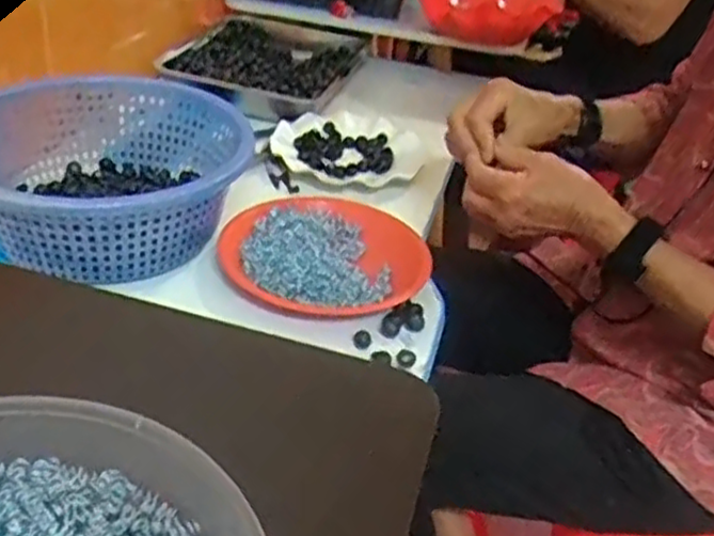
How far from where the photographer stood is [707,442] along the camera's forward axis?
690 mm

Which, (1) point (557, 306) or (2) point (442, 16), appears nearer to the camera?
(1) point (557, 306)

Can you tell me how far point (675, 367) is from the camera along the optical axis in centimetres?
71.8

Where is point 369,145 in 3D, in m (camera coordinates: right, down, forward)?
(0.016, -0.156, 0.988)

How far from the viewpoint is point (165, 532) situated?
0.35m

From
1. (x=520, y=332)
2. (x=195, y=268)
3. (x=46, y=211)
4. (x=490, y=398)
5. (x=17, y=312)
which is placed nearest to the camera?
(x=17, y=312)

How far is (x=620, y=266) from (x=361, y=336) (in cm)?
23.4

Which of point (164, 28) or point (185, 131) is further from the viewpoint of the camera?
point (164, 28)

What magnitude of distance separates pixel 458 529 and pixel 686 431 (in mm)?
306

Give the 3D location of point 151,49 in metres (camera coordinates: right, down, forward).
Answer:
(-0.348, -0.368, 1.289)

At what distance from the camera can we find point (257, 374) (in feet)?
1.60

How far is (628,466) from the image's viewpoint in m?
0.72

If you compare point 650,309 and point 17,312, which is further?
point 650,309

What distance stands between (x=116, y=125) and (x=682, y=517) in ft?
2.28

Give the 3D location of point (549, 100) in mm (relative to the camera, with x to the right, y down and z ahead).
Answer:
(193, -169, 793)

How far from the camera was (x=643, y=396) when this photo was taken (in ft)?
2.38

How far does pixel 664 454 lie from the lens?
0.70 meters

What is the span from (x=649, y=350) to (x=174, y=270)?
1.481 feet

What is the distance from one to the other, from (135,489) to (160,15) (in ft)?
3.53

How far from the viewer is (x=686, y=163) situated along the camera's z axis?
761mm

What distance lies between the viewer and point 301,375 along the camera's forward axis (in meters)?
0.48

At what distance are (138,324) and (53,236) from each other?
0.581 feet

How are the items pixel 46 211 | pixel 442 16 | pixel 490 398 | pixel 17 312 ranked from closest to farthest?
pixel 17 312
pixel 46 211
pixel 490 398
pixel 442 16
